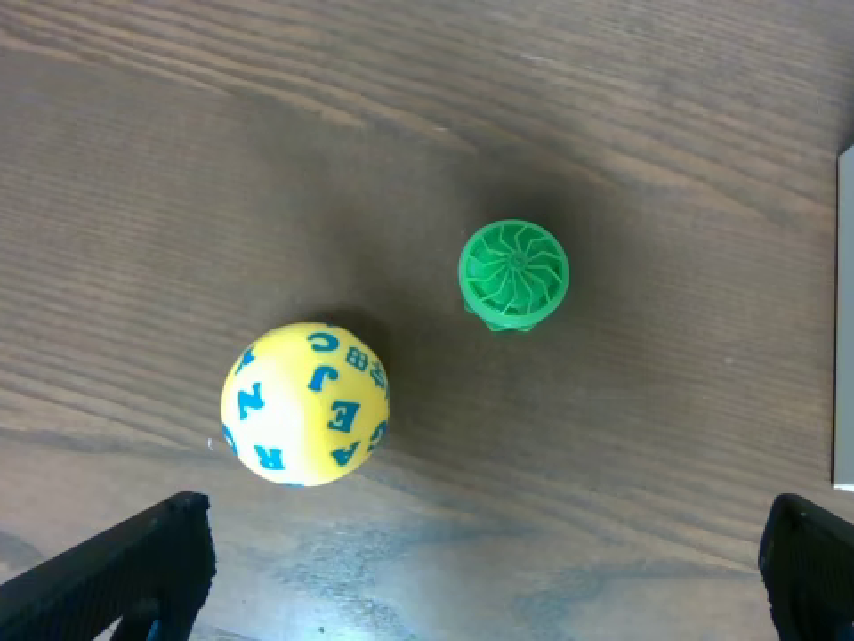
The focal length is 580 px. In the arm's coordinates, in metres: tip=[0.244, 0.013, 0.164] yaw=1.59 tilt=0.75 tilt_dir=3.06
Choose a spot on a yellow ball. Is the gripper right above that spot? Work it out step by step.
Yellow ball: pixel (306, 381)
Where the gripper would land: (440, 504)
Gap right in the image: about -0.051 m
Gap up in the image: about 0.043 m
Image right, in the arm's axes = (cos(yaw), sin(yaw)) = (cos(1.59), sin(1.59)) = (-0.019, 1.000)
Image up, in the arm's axes = (-sin(yaw), cos(yaw)) = (-1.000, -0.019)
Move = gap right * image right + gap up * image up = -0.051 * (-0.019, 1.000) + 0.043 * (-1.000, -0.019) = (-0.042, -0.052) m
New position = tip + move = (0.244, 0.013) + (-0.042, -0.052) = (0.202, -0.039) m
Length of the move = sqrt((-0.042)^2 + (-0.052)^2) = 0.067 m
Lined up (within 0.02 m)? 0.067 >= 0.02, so no
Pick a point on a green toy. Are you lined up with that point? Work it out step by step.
Green toy: pixel (513, 259)
Where the gripper would land: (440, 504)
Gap right in the image: about 0.030 m
Gap up in the image: about 0.108 m
Image right, in the arm's axes = (cos(yaw), sin(yaw)) = (cos(1.59), sin(1.59)) = (-0.019, 1.000)
Image up, in the arm's axes = (-sin(yaw), cos(yaw)) = (-1.000, -0.019)
Move = gap right * image right + gap up * image up = 0.030 * (-0.019, 1.000) + 0.108 * (-1.000, -0.019) = (-0.109, 0.028) m
New position = tip + move = (0.244, 0.013) + (-0.109, 0.028) = (0.135, 0.041) m
Length of the move = sqrt((-0.109)^2 + 0.028^2) = 0.113 m
Lined up (within 0.02 m)? 0.113 >= 0.02, so no
